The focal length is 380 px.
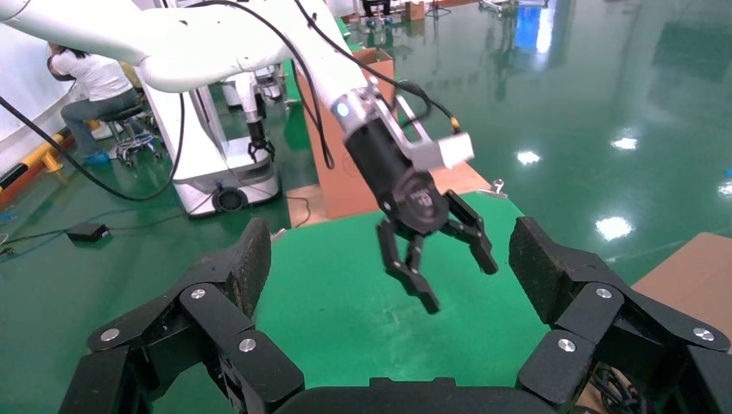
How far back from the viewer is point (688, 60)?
8.047 ft

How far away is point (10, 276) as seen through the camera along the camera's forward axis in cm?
159.0

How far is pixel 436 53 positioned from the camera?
3.028 meters

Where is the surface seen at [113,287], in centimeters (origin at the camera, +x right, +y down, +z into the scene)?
(-101.8, 30.6, 149.0)

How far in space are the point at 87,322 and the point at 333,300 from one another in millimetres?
1249

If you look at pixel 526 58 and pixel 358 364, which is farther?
pixel 526 58

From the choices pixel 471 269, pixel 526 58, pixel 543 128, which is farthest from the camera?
pixel 526 58

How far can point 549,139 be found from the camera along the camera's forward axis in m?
1.836

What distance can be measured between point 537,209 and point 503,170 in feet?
0.932

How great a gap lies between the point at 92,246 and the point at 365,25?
10.659 ft

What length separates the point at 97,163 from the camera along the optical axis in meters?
2.377

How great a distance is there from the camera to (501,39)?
10.403ft

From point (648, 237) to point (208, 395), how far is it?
151.8 cm

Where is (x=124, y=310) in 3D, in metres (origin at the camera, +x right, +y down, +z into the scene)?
(-0.909, 0.373, 1.393)

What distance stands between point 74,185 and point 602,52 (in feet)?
11.856

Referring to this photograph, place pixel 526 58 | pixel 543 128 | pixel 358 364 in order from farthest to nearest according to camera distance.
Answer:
pixel 526 58 > pixel 543 128 > pixel 358 364

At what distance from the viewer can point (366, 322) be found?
0.586m

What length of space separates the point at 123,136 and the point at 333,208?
1.817 metres

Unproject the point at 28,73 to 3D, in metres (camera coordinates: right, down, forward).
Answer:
(-2.405, -0.974, 2.645)

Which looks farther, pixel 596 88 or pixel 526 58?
pixel 526 58

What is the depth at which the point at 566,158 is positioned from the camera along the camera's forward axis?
1.698 meters

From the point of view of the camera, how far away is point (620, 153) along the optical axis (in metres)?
1.689
